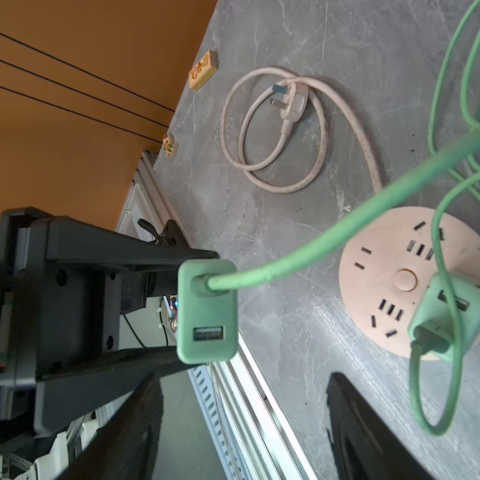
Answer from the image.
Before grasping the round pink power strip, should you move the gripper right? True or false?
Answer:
true
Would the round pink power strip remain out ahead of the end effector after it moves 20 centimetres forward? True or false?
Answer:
false
